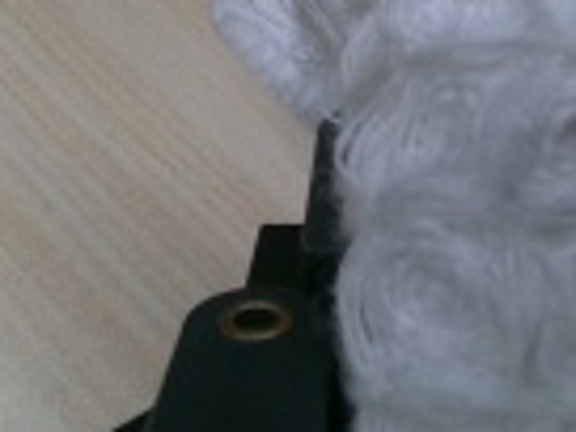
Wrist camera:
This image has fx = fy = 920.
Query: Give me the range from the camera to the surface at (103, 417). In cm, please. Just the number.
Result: 14.0
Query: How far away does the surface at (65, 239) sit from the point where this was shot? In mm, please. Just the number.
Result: 150
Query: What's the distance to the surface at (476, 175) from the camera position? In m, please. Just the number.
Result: 0.069
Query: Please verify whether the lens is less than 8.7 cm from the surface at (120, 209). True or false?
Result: False
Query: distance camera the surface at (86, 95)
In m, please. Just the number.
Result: 0.160
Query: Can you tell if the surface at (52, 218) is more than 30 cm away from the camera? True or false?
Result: False
